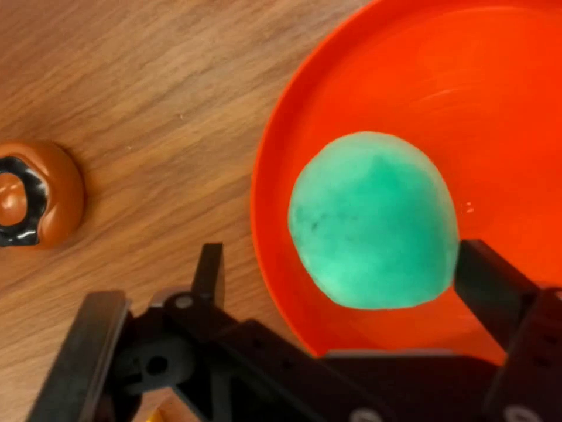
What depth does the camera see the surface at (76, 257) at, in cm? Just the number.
24.6
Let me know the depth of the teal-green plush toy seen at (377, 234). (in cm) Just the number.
15.1
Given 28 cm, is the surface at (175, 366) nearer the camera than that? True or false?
true
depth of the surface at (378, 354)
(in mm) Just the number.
101
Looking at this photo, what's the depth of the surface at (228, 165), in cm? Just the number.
22.0
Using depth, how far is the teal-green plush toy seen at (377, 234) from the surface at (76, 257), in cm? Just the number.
18.1
